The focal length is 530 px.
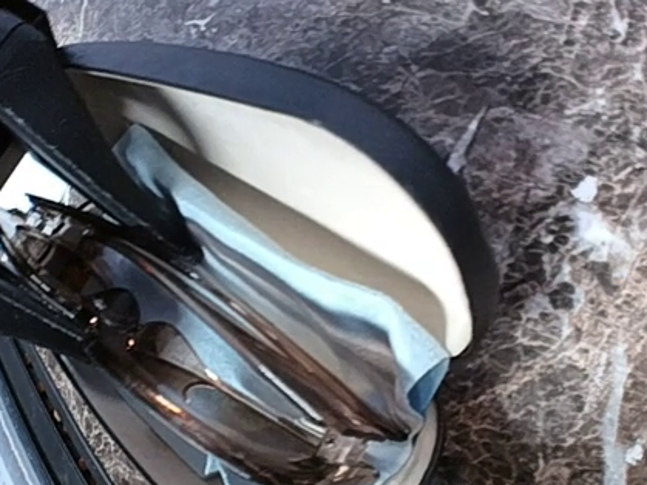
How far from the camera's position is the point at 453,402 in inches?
4.46

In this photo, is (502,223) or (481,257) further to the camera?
(502,223)

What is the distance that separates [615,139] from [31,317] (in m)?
0.140

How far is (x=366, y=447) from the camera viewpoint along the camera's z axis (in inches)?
3.83

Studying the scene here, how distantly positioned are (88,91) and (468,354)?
12.1 cm

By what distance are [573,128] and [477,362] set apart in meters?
0.055

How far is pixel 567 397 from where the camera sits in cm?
9.8

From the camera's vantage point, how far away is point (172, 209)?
5.31 inches

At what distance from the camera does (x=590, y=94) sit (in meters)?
0.102

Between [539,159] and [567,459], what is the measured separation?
64 mm

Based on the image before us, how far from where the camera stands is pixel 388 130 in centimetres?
7.5

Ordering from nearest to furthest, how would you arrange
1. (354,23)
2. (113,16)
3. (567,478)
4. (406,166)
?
(406,166)
(567,478)
(354,23)
(113,16)

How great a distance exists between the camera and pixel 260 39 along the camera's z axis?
0.168m

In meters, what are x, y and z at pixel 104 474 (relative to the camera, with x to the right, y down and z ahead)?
(-0.092, 0.097, 0.195)

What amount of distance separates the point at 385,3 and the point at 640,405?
0.393 feet

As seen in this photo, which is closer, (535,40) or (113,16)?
(535,40)

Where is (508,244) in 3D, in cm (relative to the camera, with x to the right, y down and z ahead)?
(4.0, 0.0, 11.1)

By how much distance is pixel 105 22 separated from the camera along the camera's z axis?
9.61 inches

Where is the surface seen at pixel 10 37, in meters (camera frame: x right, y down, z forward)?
(-0.076, -0.050, 0.107)

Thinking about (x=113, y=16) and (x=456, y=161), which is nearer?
(x=456, y=161)

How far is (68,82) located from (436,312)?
10.0 centimetres

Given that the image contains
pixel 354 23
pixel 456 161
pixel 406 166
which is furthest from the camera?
pixel 354 23

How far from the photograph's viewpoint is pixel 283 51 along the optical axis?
16.0cm
